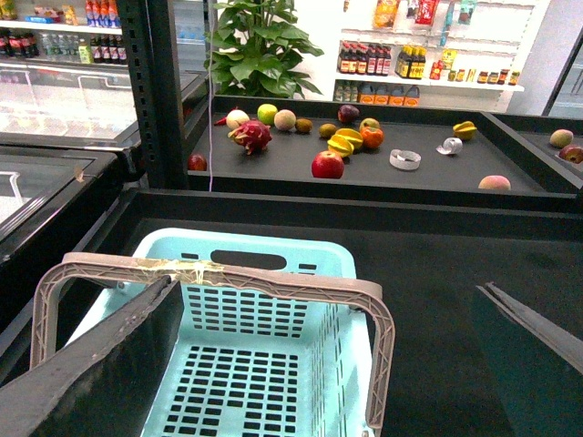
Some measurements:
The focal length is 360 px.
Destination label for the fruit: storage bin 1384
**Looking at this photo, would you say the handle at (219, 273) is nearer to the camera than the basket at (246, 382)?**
yes

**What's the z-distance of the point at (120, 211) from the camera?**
Maybe 30.1 inches.

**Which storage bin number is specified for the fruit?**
Storage bin 1384.

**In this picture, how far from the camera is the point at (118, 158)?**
Estimated at 32.1 inches.

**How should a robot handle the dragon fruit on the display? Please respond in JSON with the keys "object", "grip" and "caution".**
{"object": "dragon fruit", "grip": "gentle, around the body of the fruit", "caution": "avoid crushing the fruit or tearing its leafy scales"}

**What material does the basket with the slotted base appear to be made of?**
Apparently plastic.

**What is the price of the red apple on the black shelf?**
The photo does not show the price of the apple, so it cannot be determined.

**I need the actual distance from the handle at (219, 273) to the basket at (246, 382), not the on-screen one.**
Approximately 12.9 inches.

